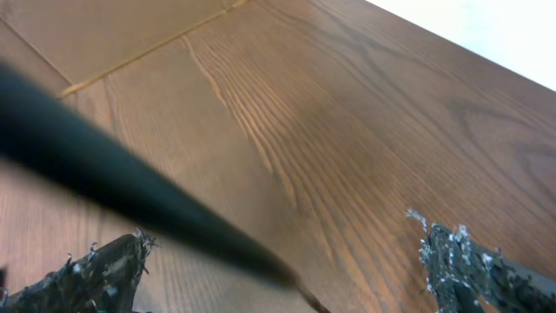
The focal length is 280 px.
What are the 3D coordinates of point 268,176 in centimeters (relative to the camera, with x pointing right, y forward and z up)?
(-1.0, 37.1, -2.7)

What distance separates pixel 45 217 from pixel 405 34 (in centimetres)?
63.5

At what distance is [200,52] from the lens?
1.892ft

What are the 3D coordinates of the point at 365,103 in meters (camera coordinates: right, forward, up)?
(0.128, 0.401, 0.073)

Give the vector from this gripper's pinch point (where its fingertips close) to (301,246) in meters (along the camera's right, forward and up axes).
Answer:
(0.029, 0.214, -0.065)

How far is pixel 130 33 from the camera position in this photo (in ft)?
1.958

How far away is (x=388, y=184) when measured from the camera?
0.325 m

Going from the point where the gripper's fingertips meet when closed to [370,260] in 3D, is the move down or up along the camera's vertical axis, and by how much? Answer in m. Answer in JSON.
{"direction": "down", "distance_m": 0.072}

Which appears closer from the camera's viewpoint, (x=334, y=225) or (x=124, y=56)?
(x=334, y=225)

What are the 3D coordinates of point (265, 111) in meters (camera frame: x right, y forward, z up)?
(-0.016, 0.439, 0.068)

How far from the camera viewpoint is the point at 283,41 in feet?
1.748

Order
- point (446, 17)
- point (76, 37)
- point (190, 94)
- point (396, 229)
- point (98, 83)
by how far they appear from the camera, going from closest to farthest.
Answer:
point (396, 229)
point (446, 17)
point (190, 94)
point (76, 37)
point (98, 83)

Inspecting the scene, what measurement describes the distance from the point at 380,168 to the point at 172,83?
409 millimetres

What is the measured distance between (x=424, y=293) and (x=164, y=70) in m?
0.561

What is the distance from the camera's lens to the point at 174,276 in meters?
0.323

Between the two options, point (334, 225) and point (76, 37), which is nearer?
point (334, 225)

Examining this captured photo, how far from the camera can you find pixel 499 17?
1.165 ft

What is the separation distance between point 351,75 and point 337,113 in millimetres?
81

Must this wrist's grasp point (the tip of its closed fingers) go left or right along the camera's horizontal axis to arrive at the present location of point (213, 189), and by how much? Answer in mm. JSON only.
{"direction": "left", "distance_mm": 83}

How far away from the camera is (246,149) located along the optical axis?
405 millimetres

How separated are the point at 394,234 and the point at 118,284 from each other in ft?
0.903

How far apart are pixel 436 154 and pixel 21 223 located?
594mm

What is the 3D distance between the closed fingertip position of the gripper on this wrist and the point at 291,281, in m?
0.220

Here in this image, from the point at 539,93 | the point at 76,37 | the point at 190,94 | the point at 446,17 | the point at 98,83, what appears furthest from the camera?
the point at 98,83

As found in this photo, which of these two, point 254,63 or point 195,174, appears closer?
point 195,174

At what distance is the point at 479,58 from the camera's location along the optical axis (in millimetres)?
398

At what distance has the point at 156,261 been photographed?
33.9 centimetres
